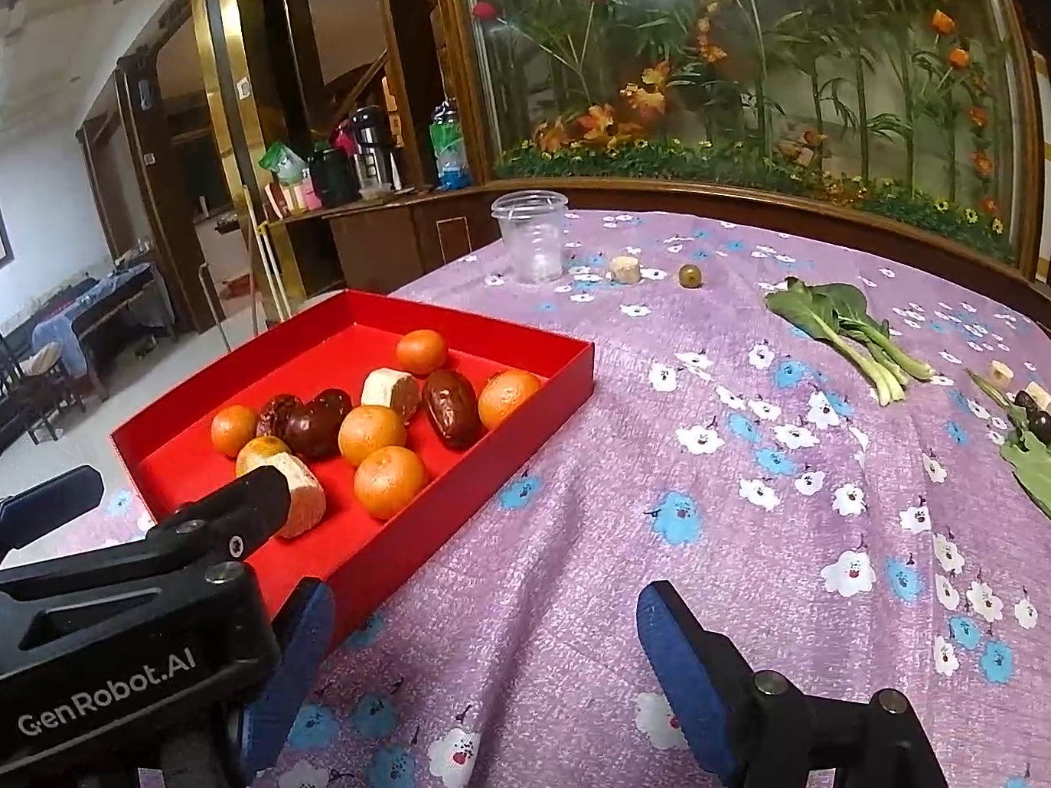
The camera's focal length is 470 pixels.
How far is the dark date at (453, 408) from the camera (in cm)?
24.9
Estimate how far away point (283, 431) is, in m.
0.254
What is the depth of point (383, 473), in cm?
20.3
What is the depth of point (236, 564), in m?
0.070
